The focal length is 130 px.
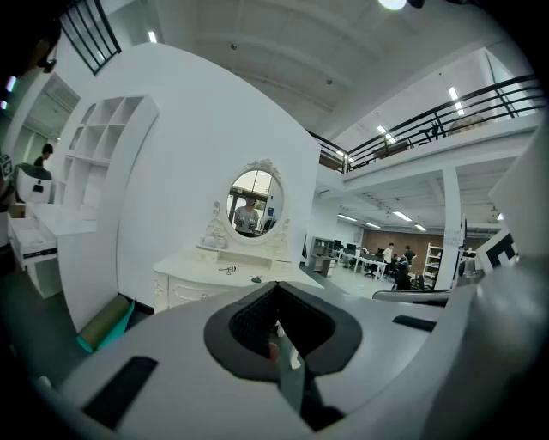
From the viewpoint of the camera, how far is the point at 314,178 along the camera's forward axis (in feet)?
3.976

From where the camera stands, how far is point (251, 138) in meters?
1.001

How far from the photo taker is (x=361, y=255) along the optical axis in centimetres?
543.2

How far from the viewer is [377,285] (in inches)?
138.87

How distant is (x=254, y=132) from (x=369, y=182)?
106.94 inches

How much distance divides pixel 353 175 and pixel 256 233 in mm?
2990

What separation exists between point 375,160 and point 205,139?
366.0 centimetres

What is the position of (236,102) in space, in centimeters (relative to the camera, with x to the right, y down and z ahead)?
(-37.1, -110.1, 95.5)

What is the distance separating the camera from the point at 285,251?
107.3cm

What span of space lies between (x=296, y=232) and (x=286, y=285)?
105.6 cm

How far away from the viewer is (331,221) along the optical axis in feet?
15.516

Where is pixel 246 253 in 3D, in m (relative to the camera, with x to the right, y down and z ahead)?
(-0.205, 0.248, 0.888)

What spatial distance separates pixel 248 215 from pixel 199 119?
3.154 ft

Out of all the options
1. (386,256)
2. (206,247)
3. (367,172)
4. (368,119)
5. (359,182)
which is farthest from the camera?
(386,256)

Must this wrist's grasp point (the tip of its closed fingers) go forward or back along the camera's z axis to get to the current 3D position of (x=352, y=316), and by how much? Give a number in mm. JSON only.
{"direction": "back", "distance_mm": 57}

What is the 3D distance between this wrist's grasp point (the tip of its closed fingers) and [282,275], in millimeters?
809

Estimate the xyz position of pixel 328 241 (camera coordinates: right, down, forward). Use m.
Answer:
(2.007, 0.833, 4.632)

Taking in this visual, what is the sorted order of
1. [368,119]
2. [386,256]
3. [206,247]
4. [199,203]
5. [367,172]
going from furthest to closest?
[386,256]
[368,119]
[367,172]
[199,203]
[206,247]

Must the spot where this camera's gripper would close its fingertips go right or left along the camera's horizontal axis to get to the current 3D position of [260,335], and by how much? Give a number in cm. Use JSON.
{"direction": "left", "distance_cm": 1.9}

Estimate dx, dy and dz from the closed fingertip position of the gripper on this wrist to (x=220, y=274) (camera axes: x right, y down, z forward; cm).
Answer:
(-30.9, 24.8, 53.0)

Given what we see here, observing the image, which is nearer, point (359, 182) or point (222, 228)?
point (222, 228)

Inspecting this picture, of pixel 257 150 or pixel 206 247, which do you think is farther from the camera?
pixel 257 150

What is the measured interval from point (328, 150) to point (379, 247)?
5353 mm

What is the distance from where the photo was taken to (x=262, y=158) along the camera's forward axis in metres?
1.029

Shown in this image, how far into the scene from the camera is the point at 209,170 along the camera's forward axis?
91.9 centimetres

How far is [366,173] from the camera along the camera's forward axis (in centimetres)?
247.4

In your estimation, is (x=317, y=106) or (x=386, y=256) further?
(x=386, y=256)
